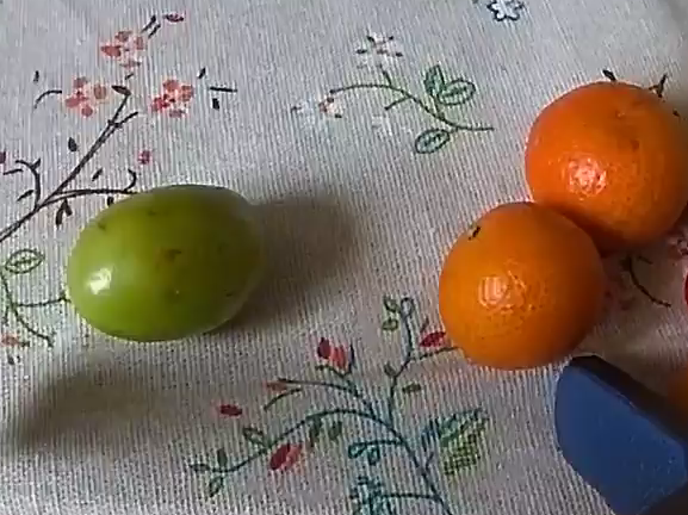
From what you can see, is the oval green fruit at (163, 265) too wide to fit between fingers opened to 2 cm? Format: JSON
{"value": true}
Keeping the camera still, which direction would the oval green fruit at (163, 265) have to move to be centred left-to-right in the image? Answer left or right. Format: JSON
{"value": "right"}
